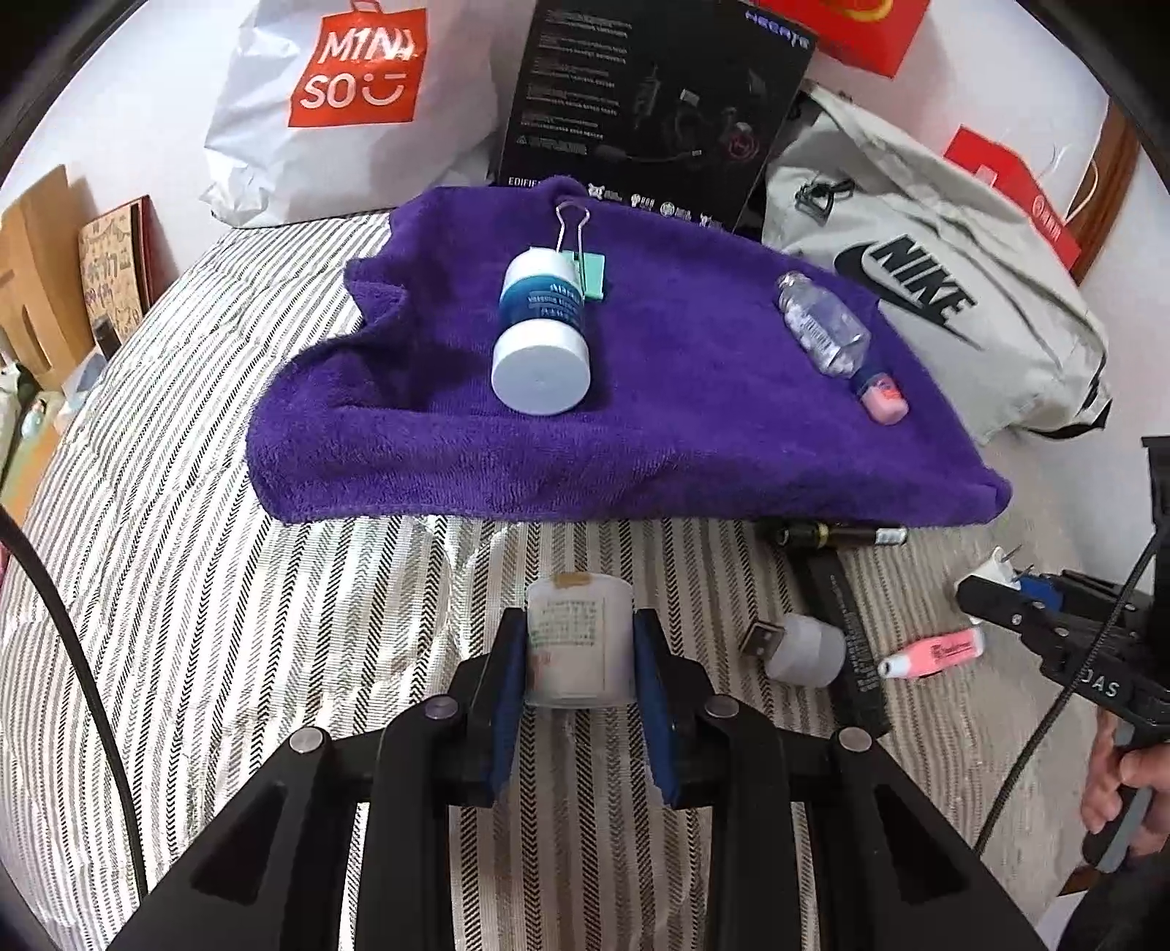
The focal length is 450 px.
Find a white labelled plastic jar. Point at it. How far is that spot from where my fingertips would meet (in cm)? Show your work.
Where the fingertips would meet: at (577, 625), depth ≈ 13.1 cm
White labelled plastic jar: at (578, 644), depth ≈ 10.1 cm
Ahead = object depth − fingertip depth = 10.1 − 13.1 = -3.0 cm
Right of the fingertips ≈ 0.0 cm
Down from the fingertips ≈ -0.3 cm
Distance = √(ahead² + right² + down²) = √((-3.0)² + 0.0² + (-0.3)²) = 3.0 cm
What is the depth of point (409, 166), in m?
0.23
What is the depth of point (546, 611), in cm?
10.7
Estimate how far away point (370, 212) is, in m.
0.26
